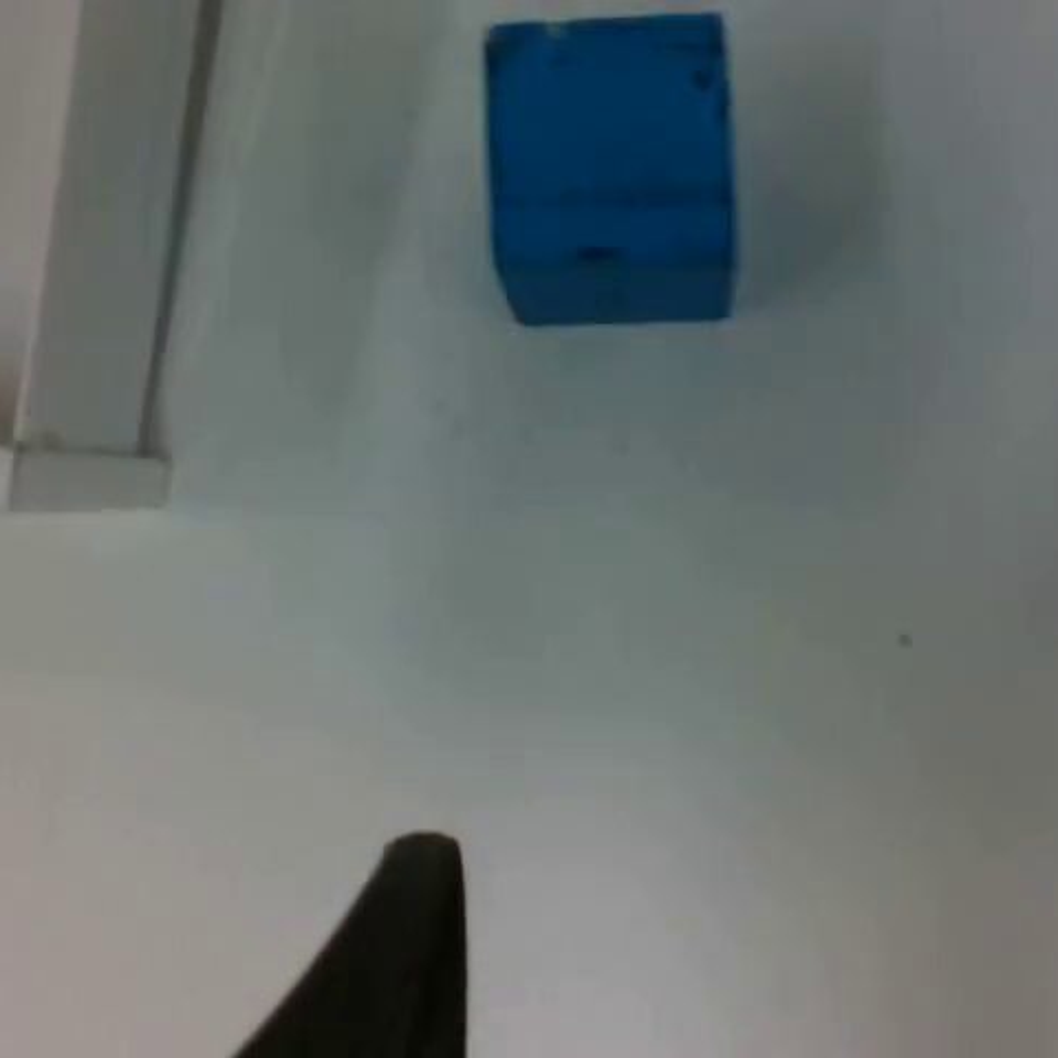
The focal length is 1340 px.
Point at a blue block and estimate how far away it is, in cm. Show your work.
Pixel: (609, 109)
Edge pixels: (490, 175), (732, 166)
Span in the image = √((732 - 490)² + (175 - 166)²) = 242 px
Physical span ≈ 4.8 cm
Depth = focal length × physical span / span in the image = 1340 × 4.8 / 242 = 26.6 cm
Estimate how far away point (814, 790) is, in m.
0.302
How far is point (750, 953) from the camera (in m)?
0.300
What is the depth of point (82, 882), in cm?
31.3
